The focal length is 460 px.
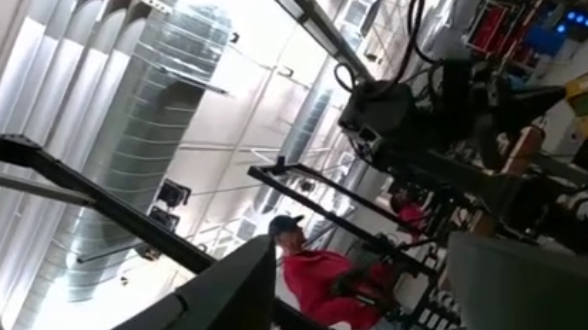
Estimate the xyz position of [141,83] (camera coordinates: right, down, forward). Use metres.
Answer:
(-0.873, -0.471, 2.737)

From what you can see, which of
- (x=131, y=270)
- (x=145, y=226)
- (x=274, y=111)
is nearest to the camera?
(x=145, y=226)

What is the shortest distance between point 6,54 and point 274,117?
2.920 m

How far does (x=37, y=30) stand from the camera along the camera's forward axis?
218.1 cm

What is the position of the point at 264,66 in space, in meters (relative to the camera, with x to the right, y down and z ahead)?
(-0.268, -0.913, 4.329)

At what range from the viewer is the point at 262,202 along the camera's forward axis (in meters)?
5.048

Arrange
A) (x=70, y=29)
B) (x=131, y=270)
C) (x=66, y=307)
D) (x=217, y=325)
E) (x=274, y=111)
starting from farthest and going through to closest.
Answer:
(x=274, y=111) > (x=131, y=270) > (x=66, y=307) > (x=70, y=29) > (x=217, y=325)

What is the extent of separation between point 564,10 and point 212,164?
13.678 feet

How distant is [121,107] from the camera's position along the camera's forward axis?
2.735 meters

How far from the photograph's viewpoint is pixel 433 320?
2033 millimetres

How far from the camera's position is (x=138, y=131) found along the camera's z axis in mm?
2838

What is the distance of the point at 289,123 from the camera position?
5192 millimetres

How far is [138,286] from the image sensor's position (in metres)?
3.805

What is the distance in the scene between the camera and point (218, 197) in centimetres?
456.5

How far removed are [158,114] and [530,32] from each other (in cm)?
422.4

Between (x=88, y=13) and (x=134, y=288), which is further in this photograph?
(x=134, y=288)

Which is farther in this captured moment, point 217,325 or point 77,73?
point 77,73

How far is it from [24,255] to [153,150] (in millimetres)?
940

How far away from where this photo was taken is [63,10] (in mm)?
2253

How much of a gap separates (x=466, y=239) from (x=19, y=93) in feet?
8.215

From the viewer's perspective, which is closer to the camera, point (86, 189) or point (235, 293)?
point (235, 293)

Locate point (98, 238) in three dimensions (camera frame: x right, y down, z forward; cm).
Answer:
(-126.7, 48.0, 308.7)

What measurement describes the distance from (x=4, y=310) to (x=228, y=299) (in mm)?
3278
